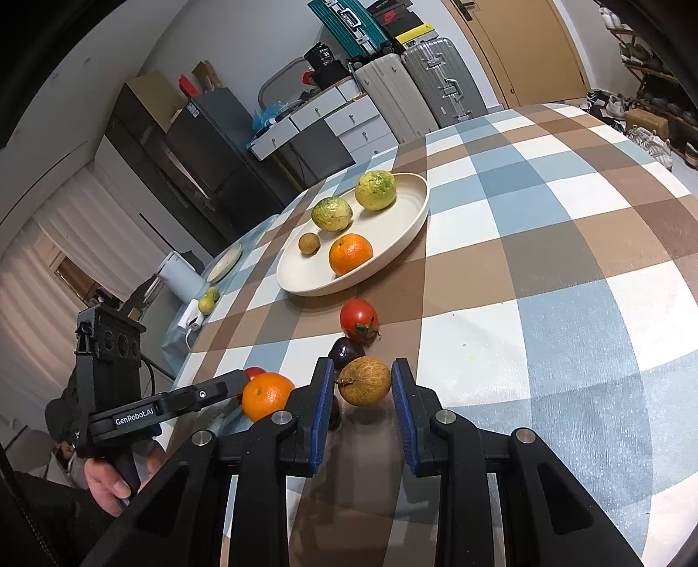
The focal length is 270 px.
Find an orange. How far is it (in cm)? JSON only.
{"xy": [350, 251], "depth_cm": 23.1}
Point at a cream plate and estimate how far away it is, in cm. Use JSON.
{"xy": [393, 227], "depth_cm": 27.4}
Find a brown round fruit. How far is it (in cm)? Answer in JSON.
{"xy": [309, 243], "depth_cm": 32.4}
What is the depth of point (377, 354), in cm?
18.2
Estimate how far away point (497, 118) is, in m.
0.358
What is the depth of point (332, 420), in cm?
15.8
